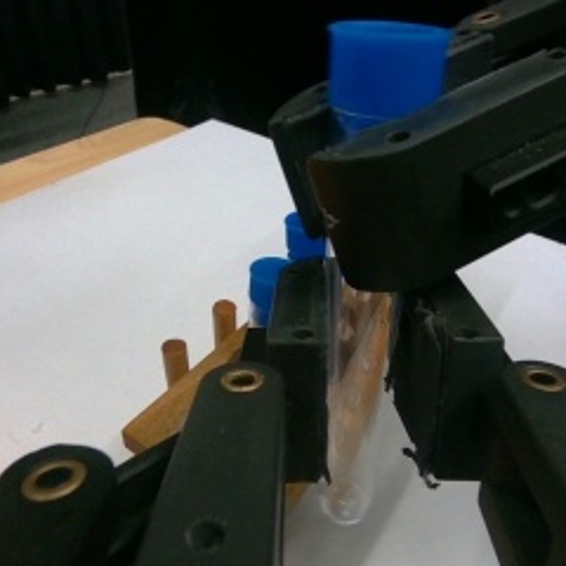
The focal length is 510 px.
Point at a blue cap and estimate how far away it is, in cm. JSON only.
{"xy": [387, 53], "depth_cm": 6.2}
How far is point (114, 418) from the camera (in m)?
0.255
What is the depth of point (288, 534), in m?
0.219
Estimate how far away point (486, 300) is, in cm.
36.1
